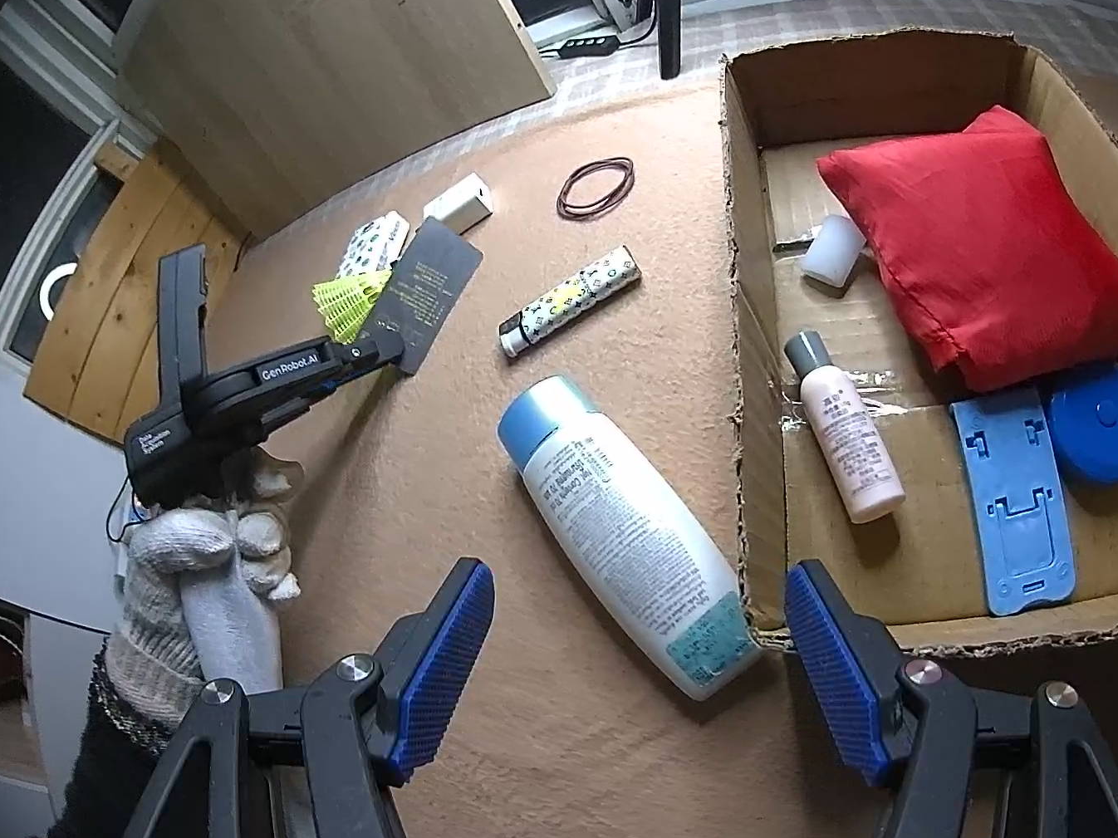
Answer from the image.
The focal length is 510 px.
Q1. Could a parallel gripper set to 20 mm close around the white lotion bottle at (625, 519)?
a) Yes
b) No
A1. b

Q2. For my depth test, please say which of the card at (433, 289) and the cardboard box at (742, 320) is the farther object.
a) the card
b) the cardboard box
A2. a

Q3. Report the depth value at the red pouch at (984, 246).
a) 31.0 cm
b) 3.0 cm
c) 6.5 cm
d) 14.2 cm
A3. d

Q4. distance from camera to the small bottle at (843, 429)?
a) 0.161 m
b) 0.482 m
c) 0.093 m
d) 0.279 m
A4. a

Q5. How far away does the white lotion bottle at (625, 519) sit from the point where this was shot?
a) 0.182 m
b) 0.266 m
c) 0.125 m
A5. a

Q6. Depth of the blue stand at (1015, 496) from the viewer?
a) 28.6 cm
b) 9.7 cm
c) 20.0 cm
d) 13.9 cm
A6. d

